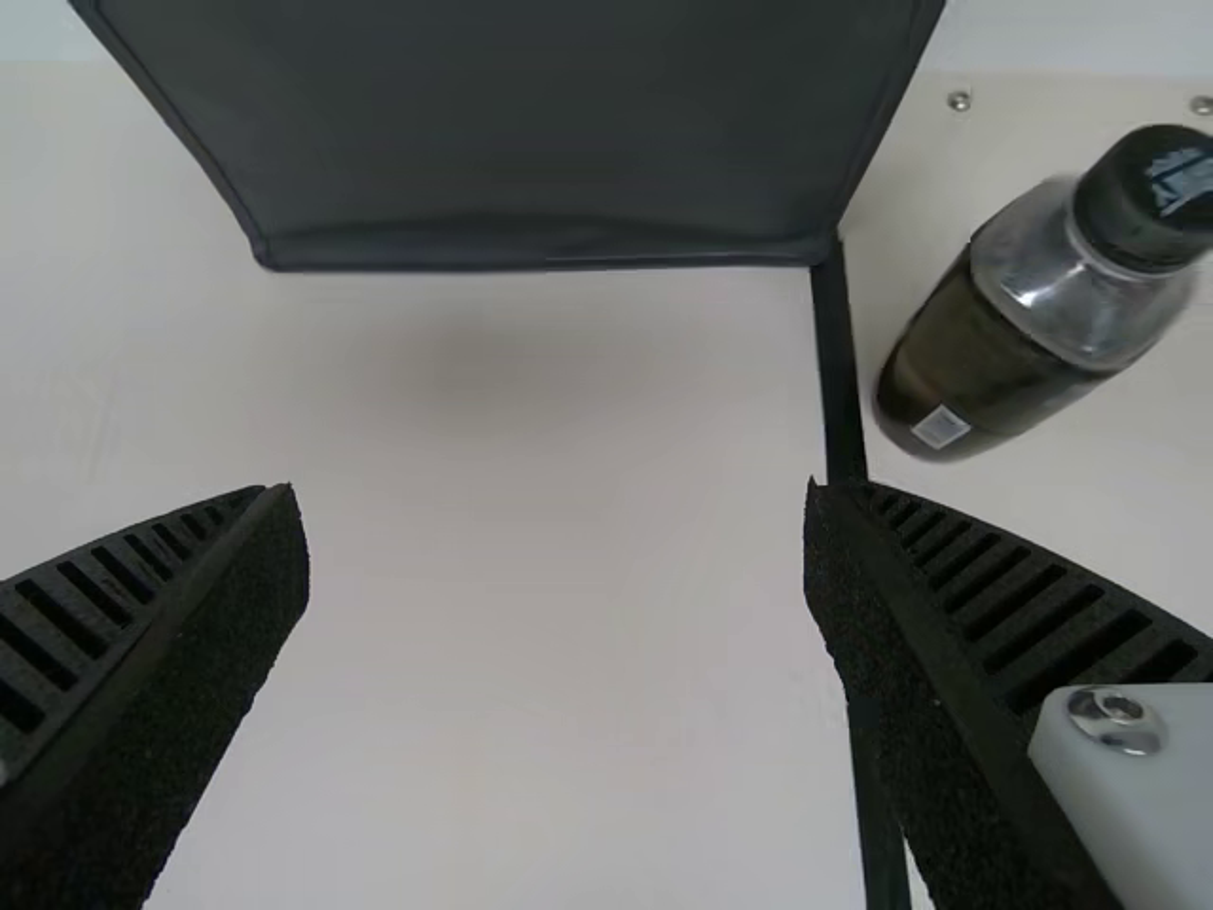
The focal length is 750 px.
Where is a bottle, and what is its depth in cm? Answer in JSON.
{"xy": [995, 349], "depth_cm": 25.5}
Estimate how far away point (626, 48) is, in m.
0.25
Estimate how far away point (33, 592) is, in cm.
8.3
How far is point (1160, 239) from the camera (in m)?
0.20
